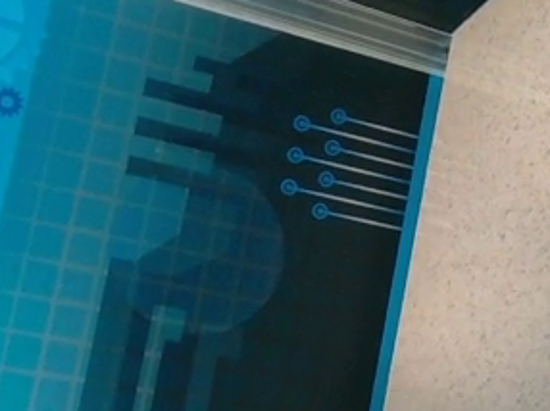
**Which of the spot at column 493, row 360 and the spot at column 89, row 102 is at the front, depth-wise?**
The spot at column 493, row 360.

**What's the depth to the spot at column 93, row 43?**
83.9 centimeters.

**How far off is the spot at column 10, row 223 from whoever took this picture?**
80.3 centimeters.

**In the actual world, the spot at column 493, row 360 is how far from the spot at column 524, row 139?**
17.1 centimeters.

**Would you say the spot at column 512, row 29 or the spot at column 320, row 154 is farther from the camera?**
The spot at column 320, row 154.

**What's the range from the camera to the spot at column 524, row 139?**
56.1 centimeters.

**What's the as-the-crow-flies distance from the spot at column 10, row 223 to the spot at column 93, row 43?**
20.5 centimeters.

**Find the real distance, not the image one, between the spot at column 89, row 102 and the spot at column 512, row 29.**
43.8 centimeters.

